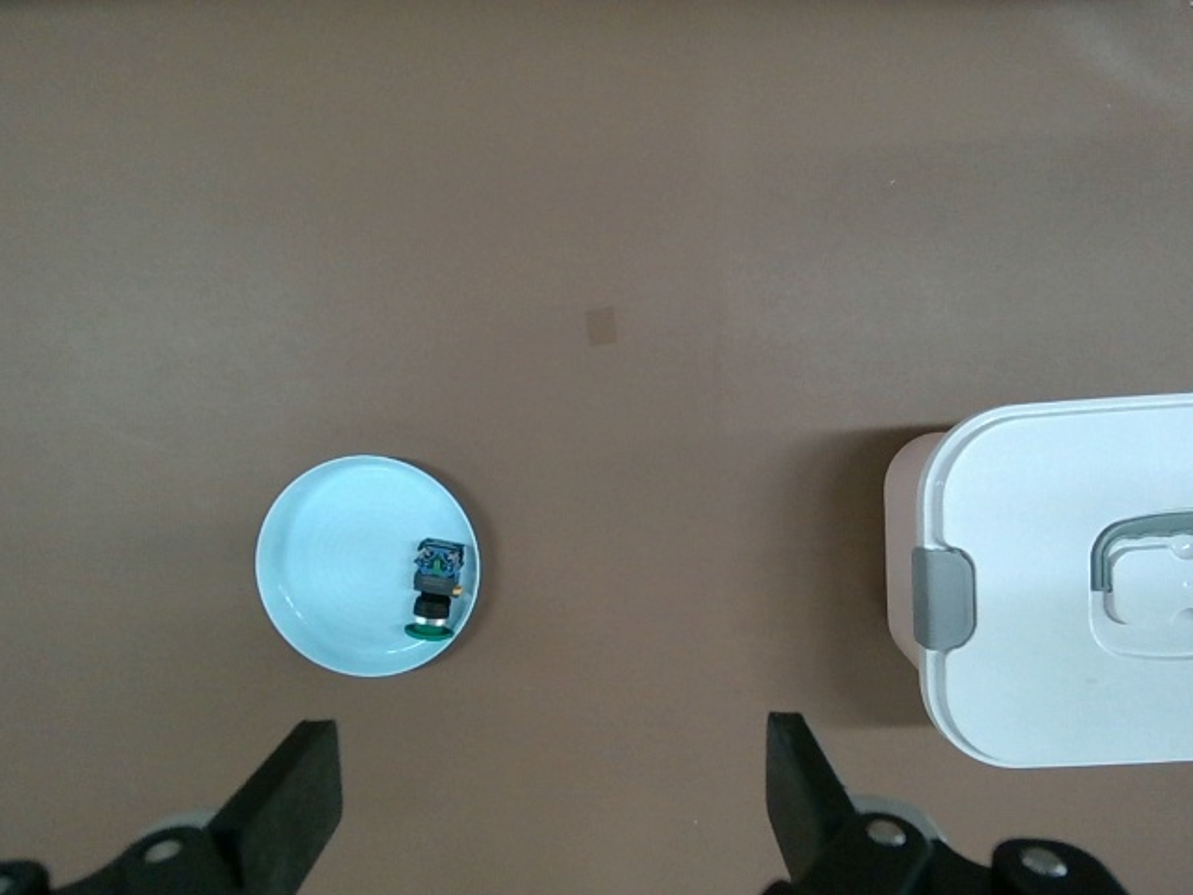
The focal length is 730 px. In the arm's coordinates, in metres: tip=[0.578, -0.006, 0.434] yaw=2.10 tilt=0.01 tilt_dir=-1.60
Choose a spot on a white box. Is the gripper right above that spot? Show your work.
White box: at (1046, 614)
Where the gripper would land: (596, 487)
Offset right in the picture ≈ 0.286 m
Offset up in the picture ≈ -0.066 m
Picture right, in the arm's axes = (cos(yaw), sin(yaw)) = (cos(2.10), sin(2.10)) = (-0.505, 0.863)
Picture up, in the arm's axes = (-sin(yaw), cos(yaw)) = (-0.863, -0.505)
Move = offset right * picture right + offset up * picture up = 0.286 * (-0.505, 0.863) + (-0.066) * (-0.863, -0.505) = (-0.087, 0.280) m
Target = tip + move = (0.578, -0.006) + (-0.087, 0.280) = (0.491, 0.274) m
Distance to move = sqrt((-0.087)^2 + 0.280^2) = 0.293 m
Lined up (within 0.02 m)? 0.293 >= 0.02, so no
